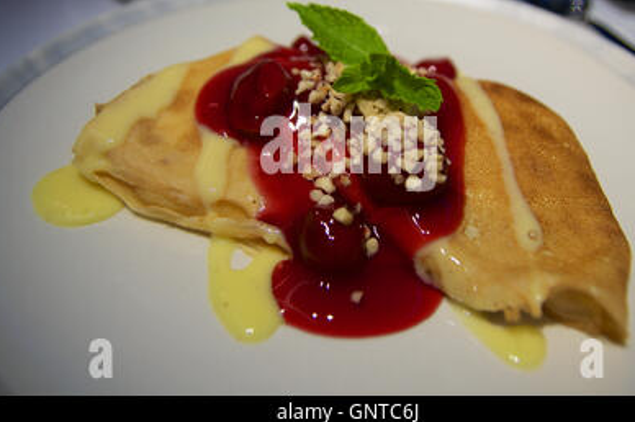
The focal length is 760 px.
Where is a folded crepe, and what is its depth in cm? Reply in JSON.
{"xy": [457, 264], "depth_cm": 20.0}
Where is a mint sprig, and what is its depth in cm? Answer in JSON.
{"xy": [365, 58], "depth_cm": 22.7}
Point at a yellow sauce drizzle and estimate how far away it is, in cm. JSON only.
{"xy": [514, 193], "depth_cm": 21.5}
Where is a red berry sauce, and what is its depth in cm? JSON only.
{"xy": [313, 228], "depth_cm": 20.2}
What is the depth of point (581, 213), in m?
0.211
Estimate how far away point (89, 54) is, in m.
0.256
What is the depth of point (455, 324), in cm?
19.9
